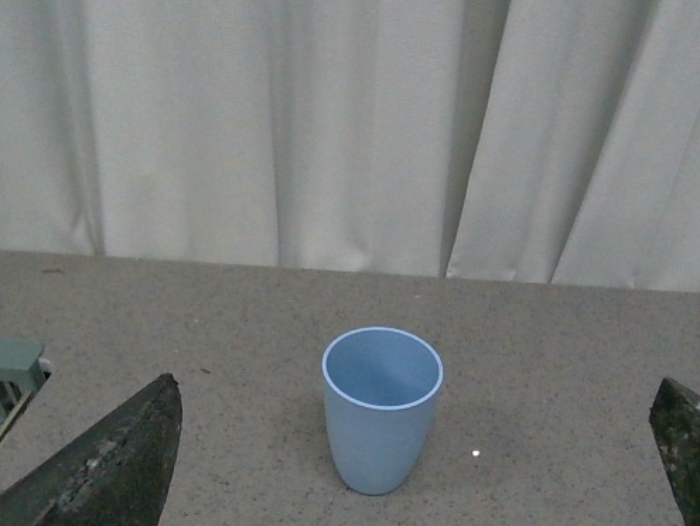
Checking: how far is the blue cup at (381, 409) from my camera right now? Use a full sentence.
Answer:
The scene depth at the blue cup at (381, 409) is 33.0 centimeters.
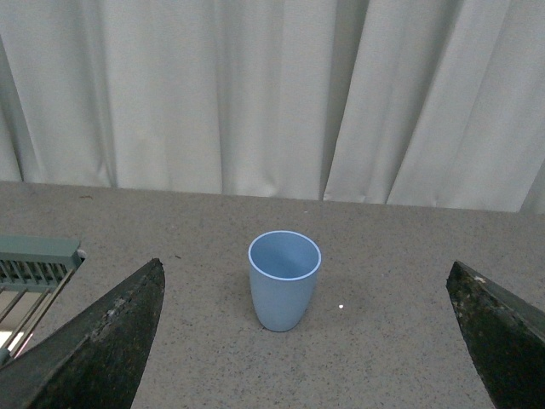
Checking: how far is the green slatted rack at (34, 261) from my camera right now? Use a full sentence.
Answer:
The scene depth at the green slatted rack at (34, 261) is 46.2 centimeters.
